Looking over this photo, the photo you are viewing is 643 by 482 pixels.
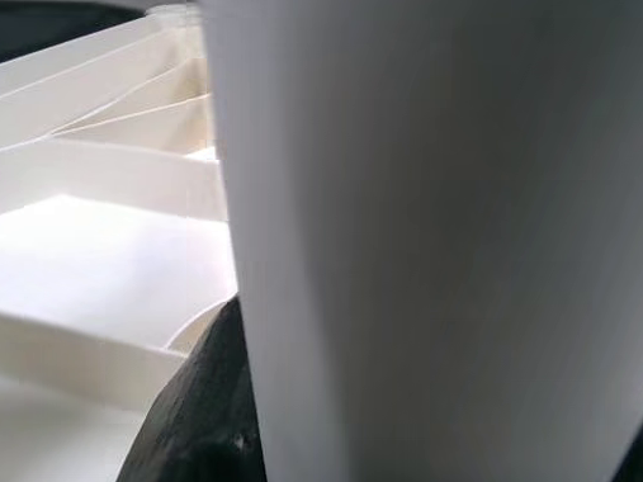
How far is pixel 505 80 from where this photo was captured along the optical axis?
0.04 m

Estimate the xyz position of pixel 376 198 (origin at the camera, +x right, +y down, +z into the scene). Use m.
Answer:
(0.005, -0.004, 0.051)

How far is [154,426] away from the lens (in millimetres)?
62

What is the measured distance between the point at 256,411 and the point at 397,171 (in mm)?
34

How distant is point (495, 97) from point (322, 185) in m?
0.02

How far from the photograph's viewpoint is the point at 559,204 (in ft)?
0.16

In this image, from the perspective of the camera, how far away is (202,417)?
0.06 meters

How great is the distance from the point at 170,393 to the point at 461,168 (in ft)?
0.14

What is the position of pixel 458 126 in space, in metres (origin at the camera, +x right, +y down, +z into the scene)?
(0.013, -0.011, 0.046)

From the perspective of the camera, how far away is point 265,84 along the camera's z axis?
0.06 metres

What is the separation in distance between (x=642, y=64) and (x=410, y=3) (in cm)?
2.1

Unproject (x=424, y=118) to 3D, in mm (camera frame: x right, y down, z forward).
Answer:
(10, -11, 47)

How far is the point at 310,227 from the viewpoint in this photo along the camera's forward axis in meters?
0.06

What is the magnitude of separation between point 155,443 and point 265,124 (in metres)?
0.04

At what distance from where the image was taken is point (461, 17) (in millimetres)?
44

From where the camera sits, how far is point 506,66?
0.04m

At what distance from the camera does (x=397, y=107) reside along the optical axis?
0.156 feet

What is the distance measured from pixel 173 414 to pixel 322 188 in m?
0.03
